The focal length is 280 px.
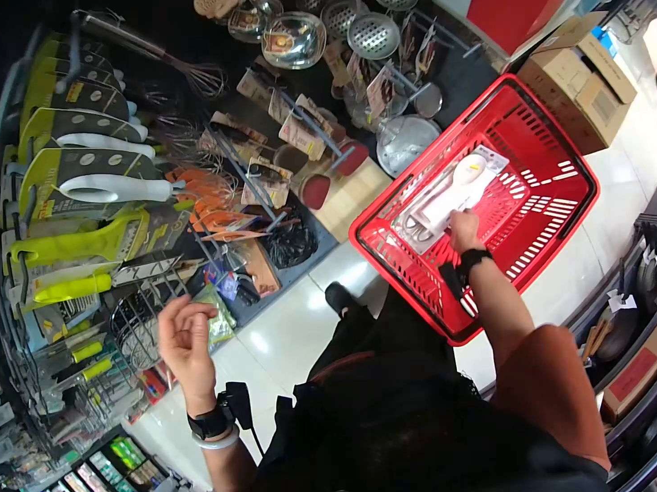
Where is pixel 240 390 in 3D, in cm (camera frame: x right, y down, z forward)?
(-11.5, 18.6, 30.8)

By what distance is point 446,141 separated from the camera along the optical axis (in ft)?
1.43

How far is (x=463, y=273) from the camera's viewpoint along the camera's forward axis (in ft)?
1.42

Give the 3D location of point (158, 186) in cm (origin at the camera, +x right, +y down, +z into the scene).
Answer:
(-15.2, -5.2, 20.8)

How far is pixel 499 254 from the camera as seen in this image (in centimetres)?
56.0

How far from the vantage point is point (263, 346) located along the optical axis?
3912mm

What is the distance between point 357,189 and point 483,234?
473mm

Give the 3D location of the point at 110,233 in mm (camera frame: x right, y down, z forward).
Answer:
(-232, -12, 224)

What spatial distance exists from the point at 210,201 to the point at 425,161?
0.40 m

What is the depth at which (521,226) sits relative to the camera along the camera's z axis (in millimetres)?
545

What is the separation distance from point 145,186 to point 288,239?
84.6 centimetres

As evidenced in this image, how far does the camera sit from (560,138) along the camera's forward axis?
1.208 ft

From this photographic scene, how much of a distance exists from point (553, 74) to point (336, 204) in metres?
0.81

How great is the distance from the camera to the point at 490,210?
2.132 ft

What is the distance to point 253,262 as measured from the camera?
1135mm

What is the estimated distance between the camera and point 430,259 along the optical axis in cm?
68.8
